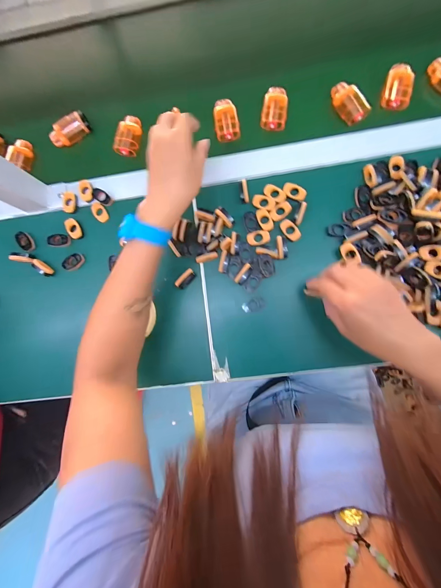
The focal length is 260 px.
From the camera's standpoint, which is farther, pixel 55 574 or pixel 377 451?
pixel 377 451

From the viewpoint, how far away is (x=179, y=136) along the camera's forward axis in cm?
28.9

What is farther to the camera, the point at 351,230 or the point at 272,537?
the point at 351,230

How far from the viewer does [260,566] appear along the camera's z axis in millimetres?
163

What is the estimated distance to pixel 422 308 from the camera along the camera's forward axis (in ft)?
1.10

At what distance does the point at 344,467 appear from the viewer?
22.8 cm

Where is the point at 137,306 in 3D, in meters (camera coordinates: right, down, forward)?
(-0.094, 0.014, 0.291)

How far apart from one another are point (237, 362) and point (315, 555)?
30.2cm

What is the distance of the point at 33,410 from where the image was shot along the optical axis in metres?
0.53

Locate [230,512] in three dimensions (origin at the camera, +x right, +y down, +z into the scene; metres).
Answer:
(0.007, 0.164, 0.193)

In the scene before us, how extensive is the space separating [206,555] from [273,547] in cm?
4.6

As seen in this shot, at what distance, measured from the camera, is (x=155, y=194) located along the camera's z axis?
0.30m

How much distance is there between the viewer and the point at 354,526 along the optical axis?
0.19m

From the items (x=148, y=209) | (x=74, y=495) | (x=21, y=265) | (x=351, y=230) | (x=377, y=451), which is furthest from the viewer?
(x=21, y=265)

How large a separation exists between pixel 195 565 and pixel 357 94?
1.816 ft

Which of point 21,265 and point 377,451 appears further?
point 21,265

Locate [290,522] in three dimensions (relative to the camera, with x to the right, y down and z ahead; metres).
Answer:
(0.052, 0.168, 0.190)

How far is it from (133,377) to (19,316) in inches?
13.29

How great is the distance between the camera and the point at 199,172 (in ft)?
1.02

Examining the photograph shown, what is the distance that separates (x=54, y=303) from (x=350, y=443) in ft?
1.65

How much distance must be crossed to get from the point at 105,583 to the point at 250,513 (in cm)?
9.9

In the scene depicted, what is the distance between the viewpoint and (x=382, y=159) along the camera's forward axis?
0.37 meters

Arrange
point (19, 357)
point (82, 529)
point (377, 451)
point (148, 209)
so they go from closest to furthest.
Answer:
point (82, 529) → point (377, 451) → point (148, 209) → point (19, 357)
